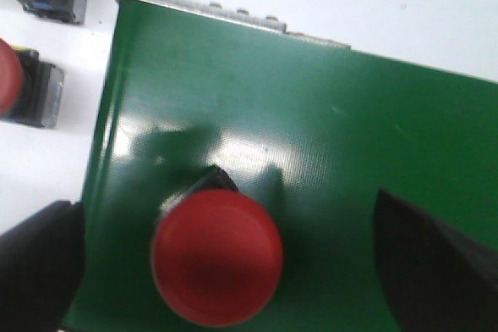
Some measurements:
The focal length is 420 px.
The left/right displacement of the red button at column 216, row 246 relative to the tool tip is 0.3 cm to the left.
